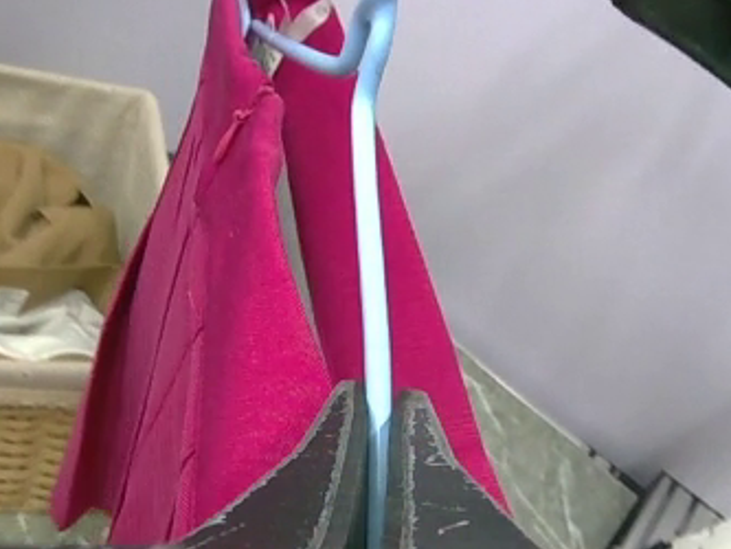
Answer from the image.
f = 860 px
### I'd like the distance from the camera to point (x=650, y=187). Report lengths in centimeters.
86.8 cm.

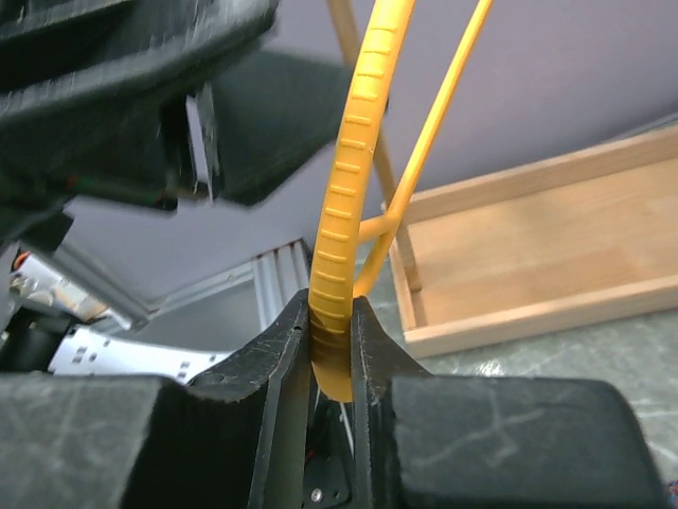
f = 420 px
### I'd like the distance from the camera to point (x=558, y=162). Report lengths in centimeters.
59.3 cm.

